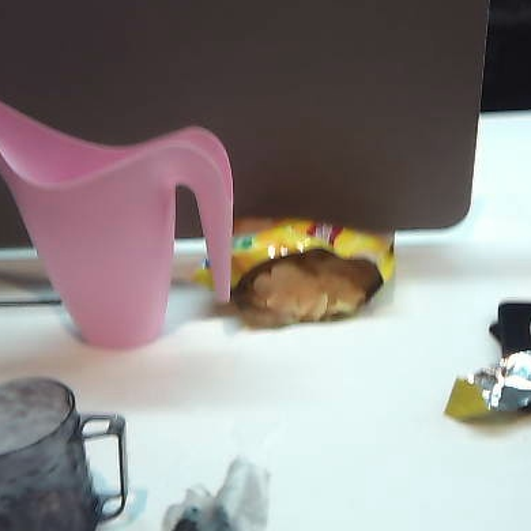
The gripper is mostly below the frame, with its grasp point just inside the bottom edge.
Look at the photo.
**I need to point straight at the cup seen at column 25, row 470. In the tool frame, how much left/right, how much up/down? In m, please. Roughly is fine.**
0.13 m left, then 0.20 m down

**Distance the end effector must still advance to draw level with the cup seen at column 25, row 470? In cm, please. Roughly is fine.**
18 cm

